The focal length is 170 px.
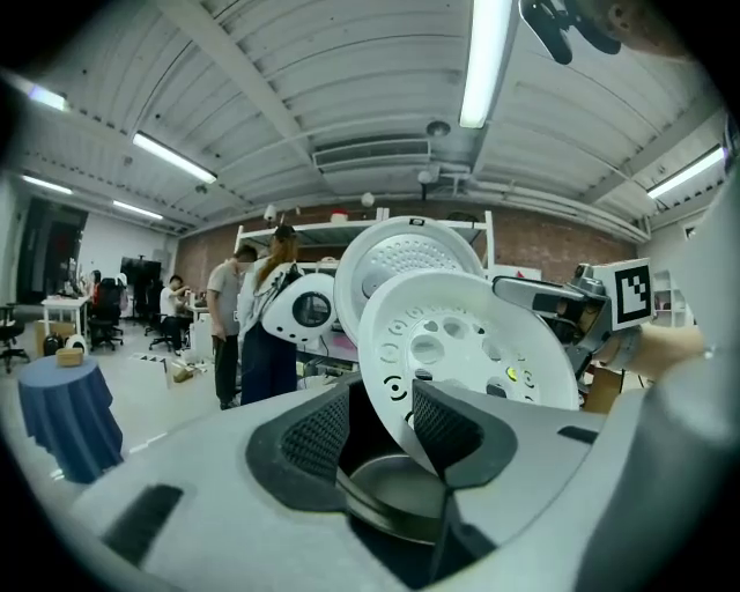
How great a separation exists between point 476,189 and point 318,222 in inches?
82.72

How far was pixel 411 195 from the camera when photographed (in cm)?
201.3

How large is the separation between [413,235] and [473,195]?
210.2 cm

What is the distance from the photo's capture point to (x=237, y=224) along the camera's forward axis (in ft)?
8.951

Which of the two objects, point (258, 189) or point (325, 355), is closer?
point (325, 355)

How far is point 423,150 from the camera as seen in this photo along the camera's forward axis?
1.406 m

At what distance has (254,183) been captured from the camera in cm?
220.0

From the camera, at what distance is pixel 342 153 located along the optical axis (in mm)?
1514

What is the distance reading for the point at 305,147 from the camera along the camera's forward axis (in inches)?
59.32

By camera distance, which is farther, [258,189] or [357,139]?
[258,189]

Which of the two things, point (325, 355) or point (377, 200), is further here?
point (377, 200)

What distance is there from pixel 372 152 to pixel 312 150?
75.0 cm

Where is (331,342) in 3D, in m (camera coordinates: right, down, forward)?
(-0.412, 0.429, 1.538)

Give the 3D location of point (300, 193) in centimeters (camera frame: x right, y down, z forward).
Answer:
(-123.2, -165.5, 245.6)

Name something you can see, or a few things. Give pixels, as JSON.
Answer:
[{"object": "tray", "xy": [463, 346]}, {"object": "metal inner pot", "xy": [398, 491]}]

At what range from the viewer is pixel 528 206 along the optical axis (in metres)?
1.666

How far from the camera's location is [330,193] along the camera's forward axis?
2.266 metres

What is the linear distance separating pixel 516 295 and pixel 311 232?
1.993 m
